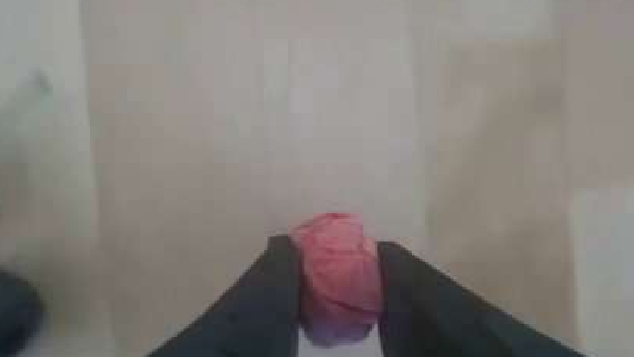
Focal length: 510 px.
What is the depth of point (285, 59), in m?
0.146
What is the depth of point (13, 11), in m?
0.136
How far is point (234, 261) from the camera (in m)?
0.140
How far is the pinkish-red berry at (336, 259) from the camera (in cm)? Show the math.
Physical size ≈ 2.7 cm
Endpoints: (330, 213), (348, 343)
Apparent size = sqrt((348 - 330)^2 + (343 - 213)^2) = 131 px
Depth = focal length * physical size / apparent size = 510 * 2.7 / 131 = 10.5 cm
